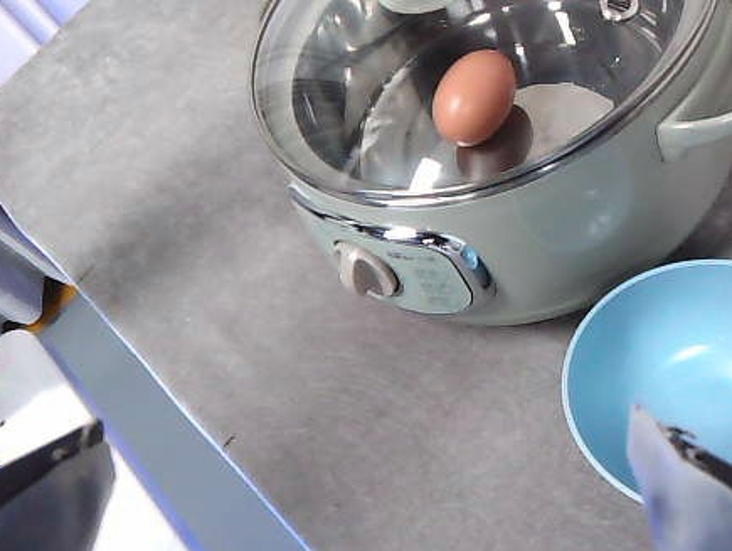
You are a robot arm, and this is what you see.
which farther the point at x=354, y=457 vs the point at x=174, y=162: point at x=174, y=162
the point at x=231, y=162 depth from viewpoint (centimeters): 61.2
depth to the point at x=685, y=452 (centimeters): 11.7
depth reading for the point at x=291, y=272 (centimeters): 52.7
